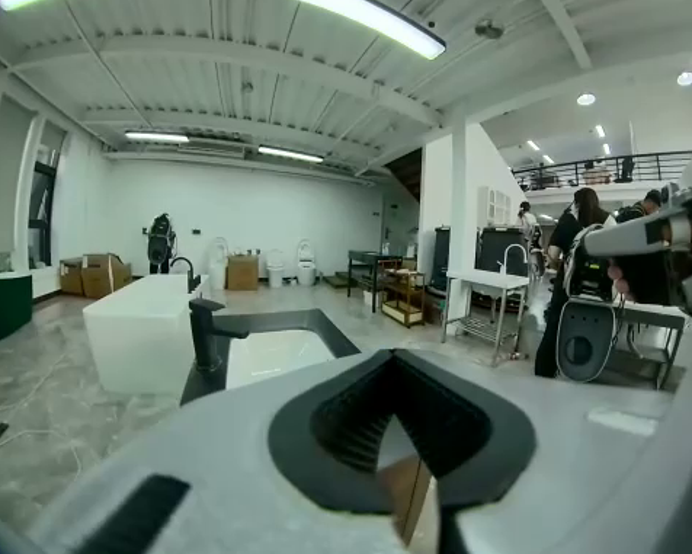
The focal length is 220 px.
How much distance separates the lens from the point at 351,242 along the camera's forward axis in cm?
566.7

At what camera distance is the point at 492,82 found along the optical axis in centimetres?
148.7

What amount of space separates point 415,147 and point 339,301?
295.2cm

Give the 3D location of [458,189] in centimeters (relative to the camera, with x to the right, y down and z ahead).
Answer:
(131.6, -102.0, 223.5)

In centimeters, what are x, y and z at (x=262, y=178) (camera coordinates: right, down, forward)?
(-194.7, -216.4, 461.3)

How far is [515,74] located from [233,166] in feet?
17.23

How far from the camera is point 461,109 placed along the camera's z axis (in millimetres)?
1984

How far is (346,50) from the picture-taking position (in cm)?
148.4

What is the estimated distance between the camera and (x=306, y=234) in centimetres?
522.5

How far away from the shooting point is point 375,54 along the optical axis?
1493 mm

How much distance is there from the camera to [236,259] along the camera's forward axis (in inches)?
164.14

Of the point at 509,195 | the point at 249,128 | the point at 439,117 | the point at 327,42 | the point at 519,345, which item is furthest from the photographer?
the point at 509,195

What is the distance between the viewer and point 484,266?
8.024 ft

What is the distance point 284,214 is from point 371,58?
3.83 m

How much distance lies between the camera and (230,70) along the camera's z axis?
70.74 inches

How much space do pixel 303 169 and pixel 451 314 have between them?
4296 millimetres

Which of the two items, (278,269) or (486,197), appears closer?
(486,197)

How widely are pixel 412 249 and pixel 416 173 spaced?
1569mm

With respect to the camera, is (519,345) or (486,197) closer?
(519,345)

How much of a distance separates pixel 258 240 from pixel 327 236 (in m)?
1.64

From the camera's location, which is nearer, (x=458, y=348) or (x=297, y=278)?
(x=458, y=348)

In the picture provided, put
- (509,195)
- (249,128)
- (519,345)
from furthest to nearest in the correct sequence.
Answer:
(509,195), (249,128), (519,345)

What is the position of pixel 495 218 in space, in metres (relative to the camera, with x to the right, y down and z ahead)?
(2.908, -1.096, 3.593)
